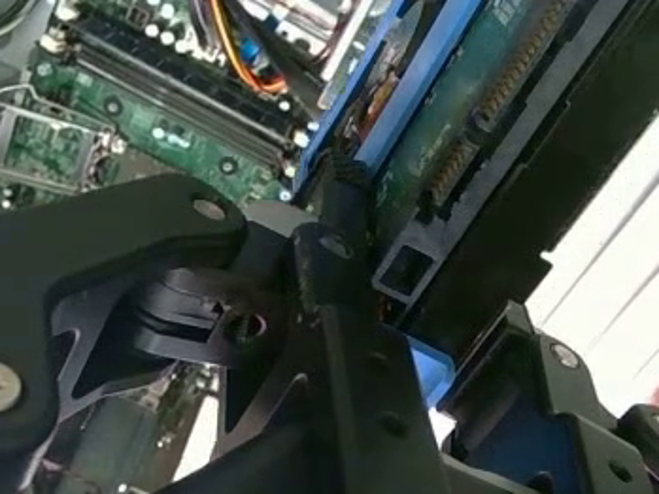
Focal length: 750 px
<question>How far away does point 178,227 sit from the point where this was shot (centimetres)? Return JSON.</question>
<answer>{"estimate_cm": 10.3}</answer>
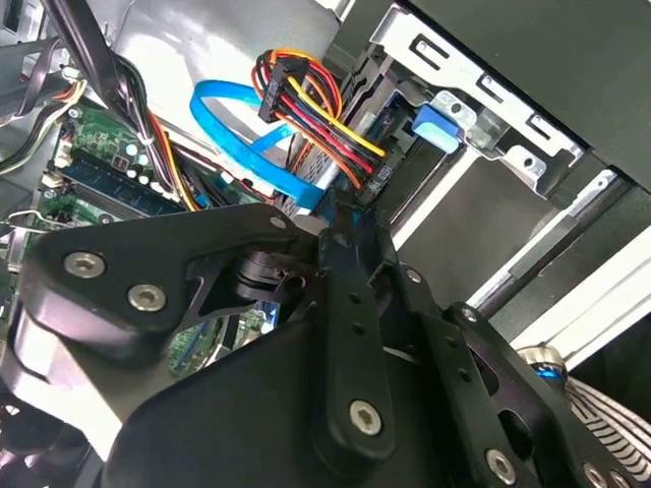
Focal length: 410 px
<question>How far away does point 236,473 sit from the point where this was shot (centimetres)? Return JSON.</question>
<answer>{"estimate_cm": 5.5}</answer>
